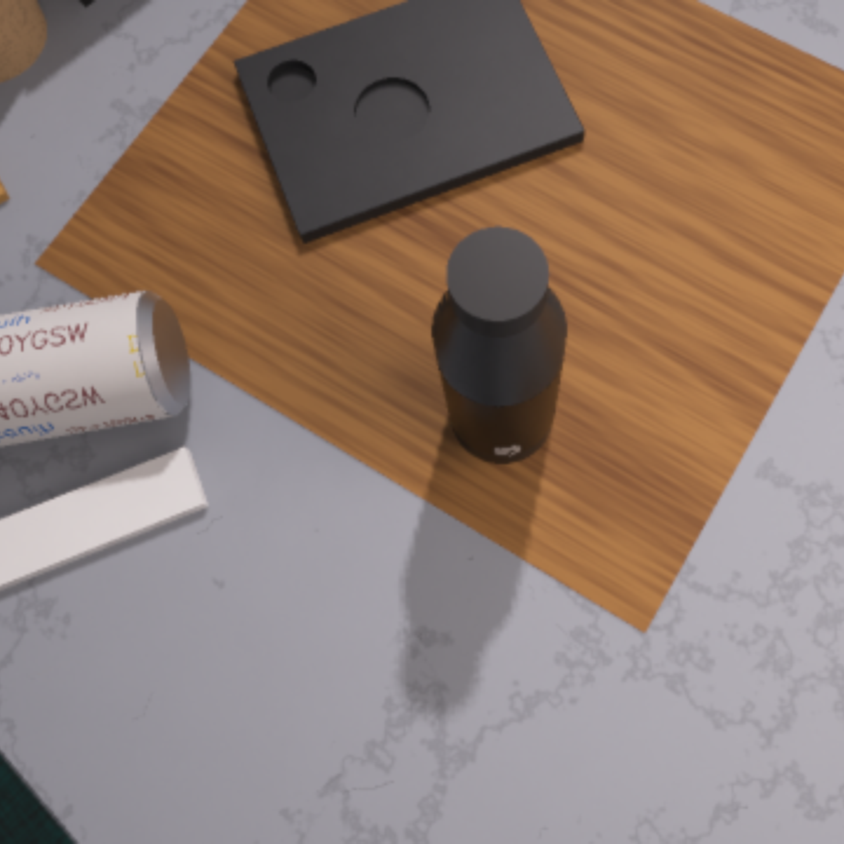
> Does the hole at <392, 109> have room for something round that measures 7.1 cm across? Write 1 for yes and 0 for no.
0
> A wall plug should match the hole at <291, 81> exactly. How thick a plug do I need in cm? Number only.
2.4
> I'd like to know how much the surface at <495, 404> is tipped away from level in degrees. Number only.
90
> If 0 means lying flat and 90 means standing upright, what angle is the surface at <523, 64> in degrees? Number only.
0
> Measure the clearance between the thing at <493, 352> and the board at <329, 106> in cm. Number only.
8.8
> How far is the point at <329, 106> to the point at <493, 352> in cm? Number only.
21.3
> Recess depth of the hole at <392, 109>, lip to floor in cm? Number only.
0.4
